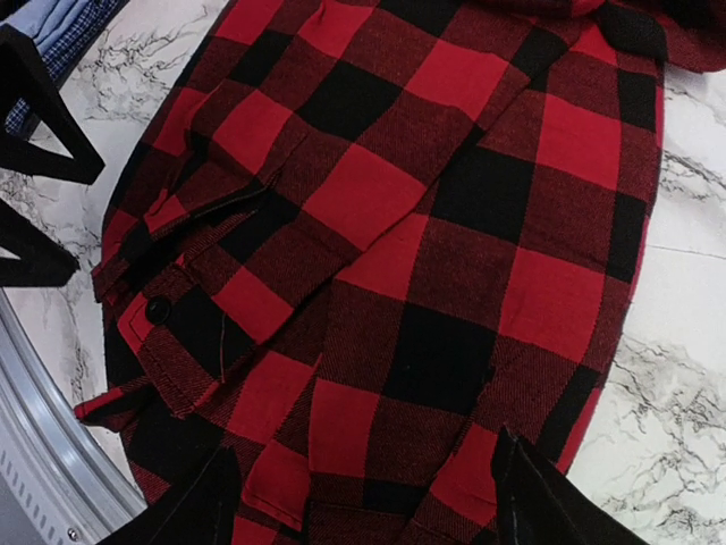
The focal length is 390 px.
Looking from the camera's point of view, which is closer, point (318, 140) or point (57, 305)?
point (318, 140)

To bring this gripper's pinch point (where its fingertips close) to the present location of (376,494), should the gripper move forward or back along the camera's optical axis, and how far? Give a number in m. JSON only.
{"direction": "forward", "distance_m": 0.045}

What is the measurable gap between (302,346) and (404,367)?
43mm

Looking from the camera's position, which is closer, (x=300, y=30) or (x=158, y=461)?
(x=158, y=461)

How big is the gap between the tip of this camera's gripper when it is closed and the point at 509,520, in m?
0.04

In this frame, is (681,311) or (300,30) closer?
(681,311)

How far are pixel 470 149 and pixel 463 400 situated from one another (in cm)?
10.5

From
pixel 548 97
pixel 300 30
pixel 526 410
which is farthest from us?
pixel 300 30

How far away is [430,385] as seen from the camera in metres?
0.14

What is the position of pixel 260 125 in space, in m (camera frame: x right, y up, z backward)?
(-0.045, 0.069, -0.174)

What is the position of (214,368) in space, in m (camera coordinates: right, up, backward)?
(-0.051, -0.036, -0.135)

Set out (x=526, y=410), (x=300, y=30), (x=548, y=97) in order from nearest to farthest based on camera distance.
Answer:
(x=526, y=410) → (x=548, y=97) → (x=300, y=30)

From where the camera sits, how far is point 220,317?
0.14m

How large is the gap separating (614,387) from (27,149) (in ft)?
0.96

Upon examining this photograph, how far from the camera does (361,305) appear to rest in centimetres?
15.1

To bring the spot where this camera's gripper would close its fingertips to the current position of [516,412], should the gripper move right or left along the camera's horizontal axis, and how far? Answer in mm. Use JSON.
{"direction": "right", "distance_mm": 60}

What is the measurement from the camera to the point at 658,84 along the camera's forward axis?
5.67 inches

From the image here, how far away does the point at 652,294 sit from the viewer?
0.14 m

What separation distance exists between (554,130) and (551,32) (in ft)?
0.19

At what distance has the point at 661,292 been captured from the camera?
139 millimetres

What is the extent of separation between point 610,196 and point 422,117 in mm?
90

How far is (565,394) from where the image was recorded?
5.06 inches

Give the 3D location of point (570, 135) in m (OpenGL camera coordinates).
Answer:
(0.096, 0.060, -0.149)

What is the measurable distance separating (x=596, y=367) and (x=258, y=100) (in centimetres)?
19.4

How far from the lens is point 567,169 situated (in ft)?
0.48

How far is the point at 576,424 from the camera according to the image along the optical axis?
0.12 m

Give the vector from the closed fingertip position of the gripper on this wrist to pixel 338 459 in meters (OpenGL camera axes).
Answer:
(-0.007, -0.023, -0.049)
